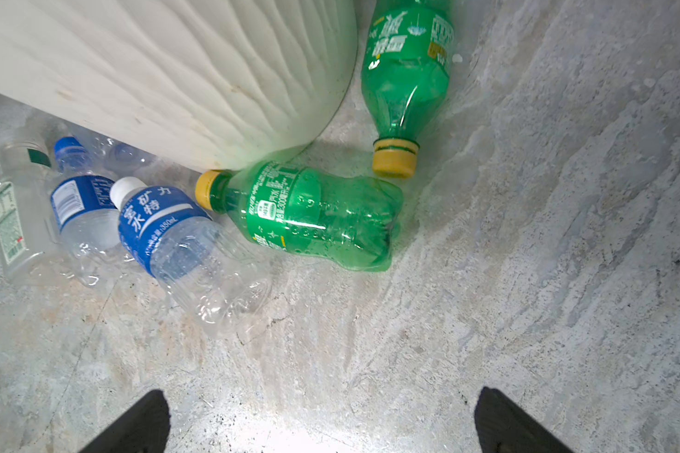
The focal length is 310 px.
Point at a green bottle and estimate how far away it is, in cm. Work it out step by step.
Location: (405, 77)
Opposite edges: (364, 59), (447, 69)
Size in the image = sqrt((447 - 364)**2 + (69 - 59)**2) = 84 px
Real size ~ 5.4 cm
Depth = focal length * real size / size in the image = 310 * 5.4 / 84 = 19.9 cm
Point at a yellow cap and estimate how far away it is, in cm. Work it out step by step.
Location: (396, 151)
Opposite edges: (373, 156), (417, 160)
Size in the image = sqrt((417 - 373)**2 + (160 - 156)**2) = 44 px
Real size ~ 2.9 cm
Depth = focal length * real size / size in the image = 310 * 2.9 / 44 = 20.4 cm
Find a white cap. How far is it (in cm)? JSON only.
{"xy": [128, 184], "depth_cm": 27.2}
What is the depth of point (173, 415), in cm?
27.4
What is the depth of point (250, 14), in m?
0.147
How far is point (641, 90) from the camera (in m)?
0.207
